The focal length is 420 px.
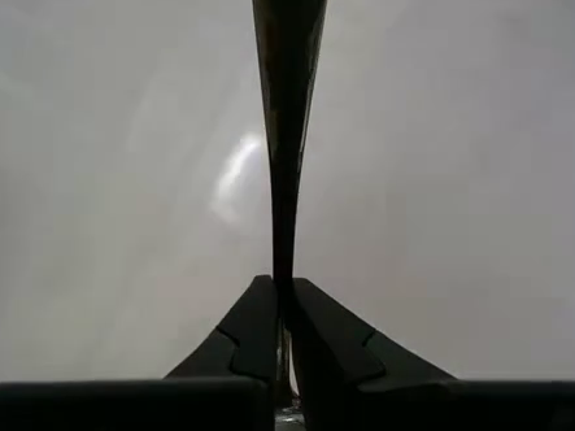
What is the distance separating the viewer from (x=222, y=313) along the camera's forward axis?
26.5 centimetres

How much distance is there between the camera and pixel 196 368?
0.201ft

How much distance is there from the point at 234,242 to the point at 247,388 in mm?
232

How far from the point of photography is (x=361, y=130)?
0.262m

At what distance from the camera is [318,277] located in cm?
26.2

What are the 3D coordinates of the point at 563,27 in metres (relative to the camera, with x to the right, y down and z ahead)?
(0.156, -0.106, 0.256)

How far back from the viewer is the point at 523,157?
0.257 metres

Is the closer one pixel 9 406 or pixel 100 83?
pixel 9 406

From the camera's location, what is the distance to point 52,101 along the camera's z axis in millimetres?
271

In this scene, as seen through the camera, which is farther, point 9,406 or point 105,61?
point 105,61

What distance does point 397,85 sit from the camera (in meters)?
0.261

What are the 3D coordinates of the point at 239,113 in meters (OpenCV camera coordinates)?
(-0.031, -0.064, 0.265)

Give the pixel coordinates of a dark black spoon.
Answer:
(283, 129)

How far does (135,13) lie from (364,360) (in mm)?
278

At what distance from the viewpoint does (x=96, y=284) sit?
26.9 centimetres

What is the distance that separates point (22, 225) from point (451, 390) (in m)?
0.306

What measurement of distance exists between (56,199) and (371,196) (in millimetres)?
207
